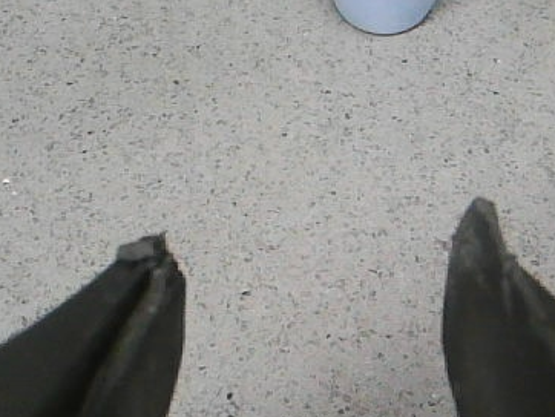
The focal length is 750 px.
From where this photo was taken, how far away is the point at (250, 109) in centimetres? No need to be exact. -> 37
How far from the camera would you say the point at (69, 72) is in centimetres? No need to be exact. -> 39
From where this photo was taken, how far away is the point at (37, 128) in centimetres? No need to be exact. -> 38
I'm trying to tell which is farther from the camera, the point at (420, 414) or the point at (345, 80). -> point at (345, 80)
